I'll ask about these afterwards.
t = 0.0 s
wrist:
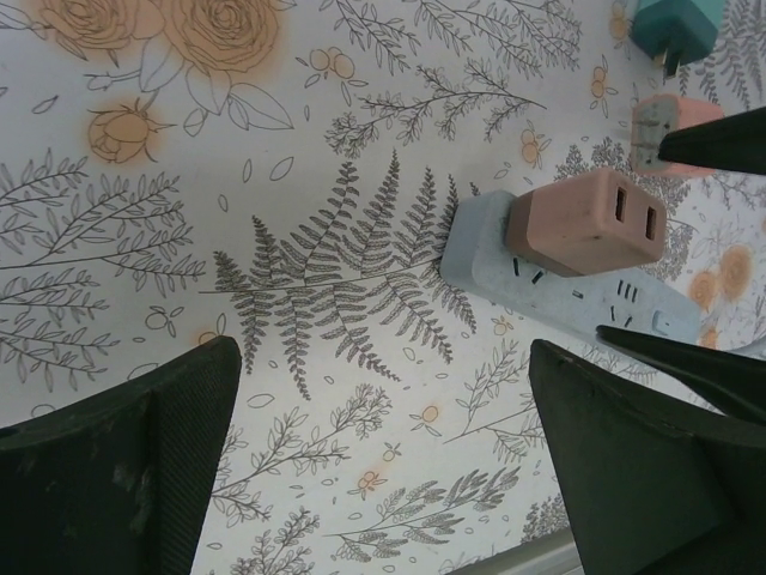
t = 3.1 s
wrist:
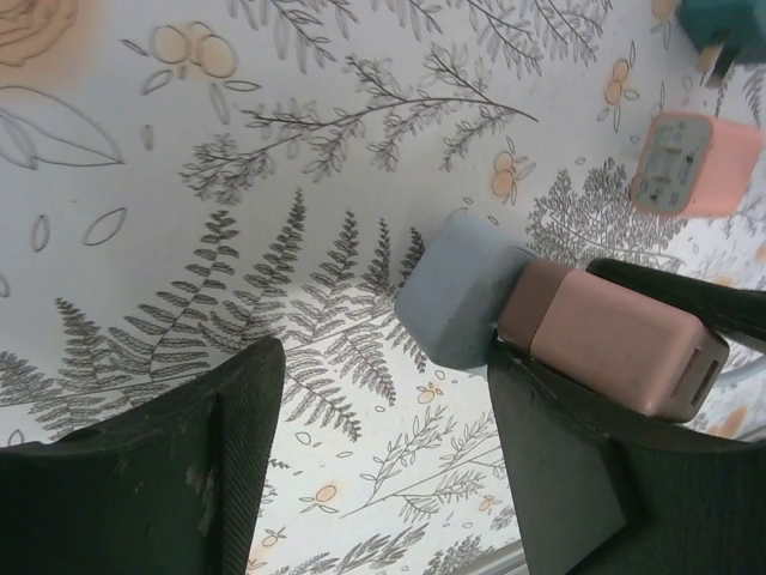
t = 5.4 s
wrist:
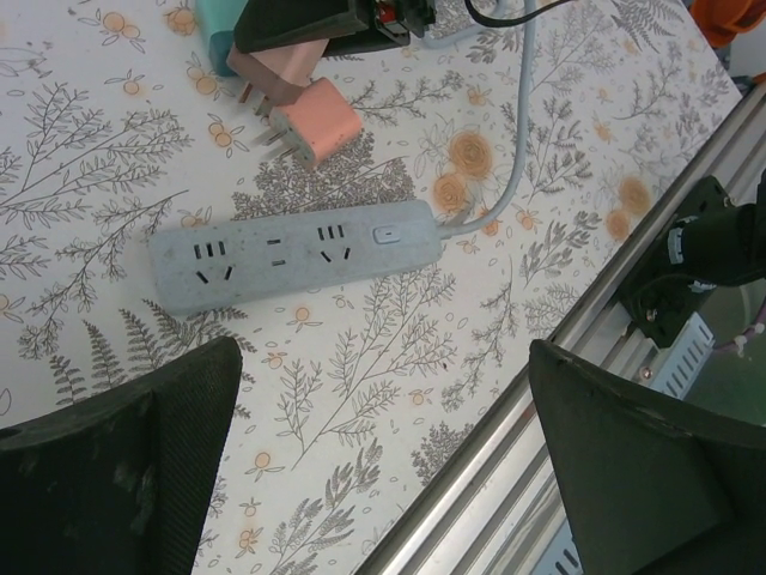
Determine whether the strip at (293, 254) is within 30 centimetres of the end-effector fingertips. yes
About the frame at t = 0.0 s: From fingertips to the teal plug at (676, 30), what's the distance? 24.4 centimetres
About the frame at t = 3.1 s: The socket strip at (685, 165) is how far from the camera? 19.1 centimetres
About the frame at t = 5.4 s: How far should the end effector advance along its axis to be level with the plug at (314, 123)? 18.3 centimetres
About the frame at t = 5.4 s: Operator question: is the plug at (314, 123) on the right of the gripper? no
